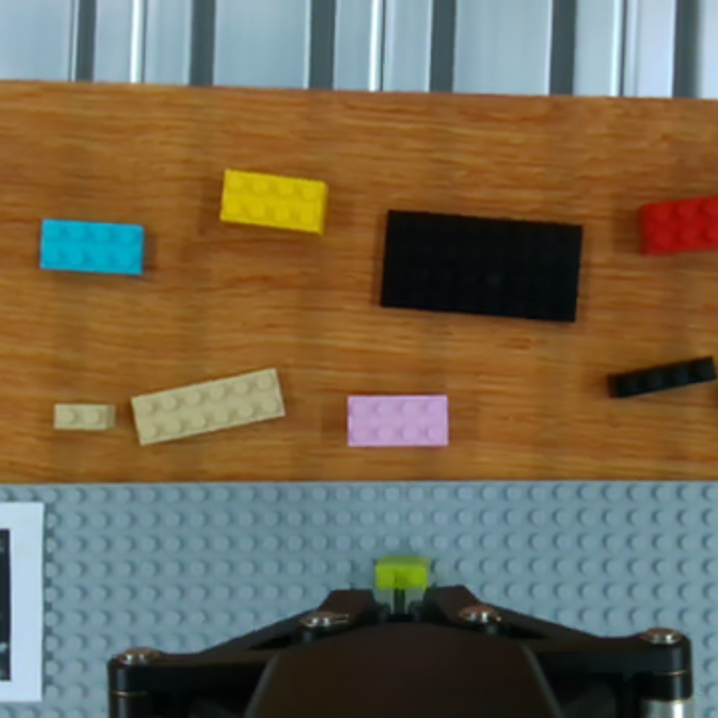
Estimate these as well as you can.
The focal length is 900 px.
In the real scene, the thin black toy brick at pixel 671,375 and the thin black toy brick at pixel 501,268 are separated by 6.4 centimetres, point to point.
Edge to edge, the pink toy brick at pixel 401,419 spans 1.6 centimetres.
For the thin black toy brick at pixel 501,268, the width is 3.1 centimetres.
